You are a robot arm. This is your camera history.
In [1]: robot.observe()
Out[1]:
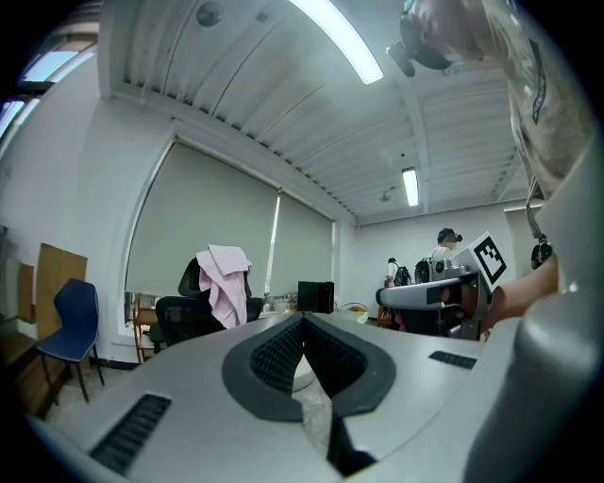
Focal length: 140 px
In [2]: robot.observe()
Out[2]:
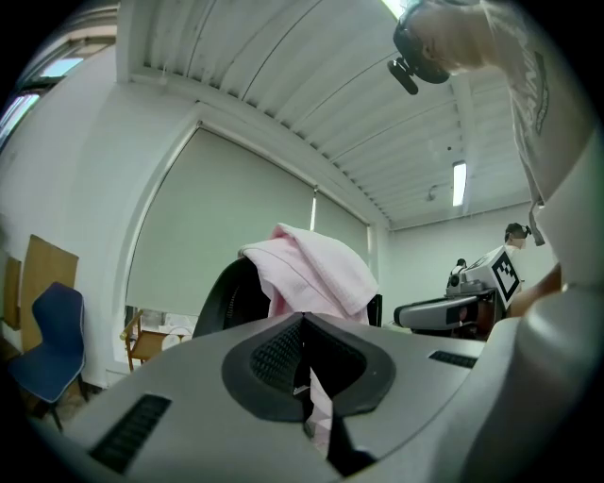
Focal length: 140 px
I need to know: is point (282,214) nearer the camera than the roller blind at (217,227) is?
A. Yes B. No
B. No
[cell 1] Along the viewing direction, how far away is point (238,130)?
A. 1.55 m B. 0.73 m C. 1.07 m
A. 1.55 m
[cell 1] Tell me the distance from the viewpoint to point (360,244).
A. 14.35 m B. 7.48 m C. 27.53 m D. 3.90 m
D. 3.90 m
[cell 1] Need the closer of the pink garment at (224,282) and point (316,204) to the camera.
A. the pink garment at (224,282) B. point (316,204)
A. the pink garment at (224,282)
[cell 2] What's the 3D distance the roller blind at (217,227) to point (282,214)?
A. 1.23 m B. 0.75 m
B. 0.75 m
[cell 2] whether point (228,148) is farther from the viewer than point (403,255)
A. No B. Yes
A. No
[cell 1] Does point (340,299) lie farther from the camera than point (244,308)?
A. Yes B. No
A. Yes
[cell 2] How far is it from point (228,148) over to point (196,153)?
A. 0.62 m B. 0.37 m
B. 0.37 m
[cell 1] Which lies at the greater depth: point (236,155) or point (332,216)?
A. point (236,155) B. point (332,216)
B. point (332,216)
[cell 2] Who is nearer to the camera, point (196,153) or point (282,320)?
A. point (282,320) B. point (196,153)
A. point (282,320)
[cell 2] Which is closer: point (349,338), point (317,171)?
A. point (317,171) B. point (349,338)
B. point (349,338)
